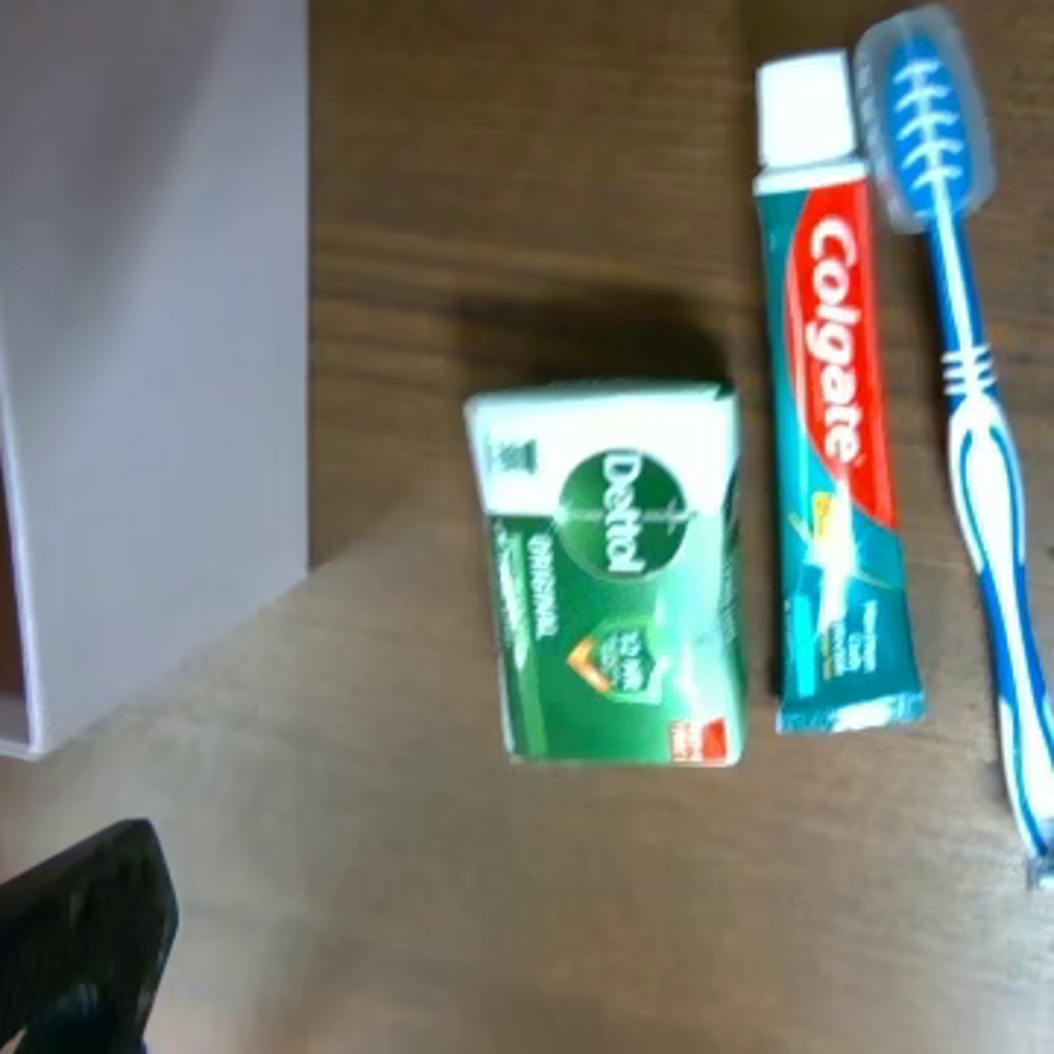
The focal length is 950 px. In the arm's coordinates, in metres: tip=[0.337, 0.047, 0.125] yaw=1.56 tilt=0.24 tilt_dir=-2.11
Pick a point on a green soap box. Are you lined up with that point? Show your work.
Green soap box: at (607, 575)
Where the gripper would land: (742, 525)
Gap right in the picture ~ -0.027 m
Gap up in the picture ~ -0.009 m
Picture right, in the arm's axes = (cos(yaw), sin(yaw)) = (cos(1.56), sin(1.56)) = (0.011, 1.000)
Picture up, in the arm's axes = (-sin(yaw), cos(yaw)) = (-1.000, 0.011)
Move = gap right * picture right + gap up * picture up = -0.027 * (0.011, 1.000) + (-0.009) * (-1.000, 0.011) = (0.009, -0.027) m
Target = tip + move = (0.337, 0.047) + (0.009, -0.027) = (0.346, 0.020) m
Distance to move = sqrt(0.009**2 + (-0.027)**2) = 0.028 m
Lined up (within 0.02 m)? 0.028 >= 0.02, so no
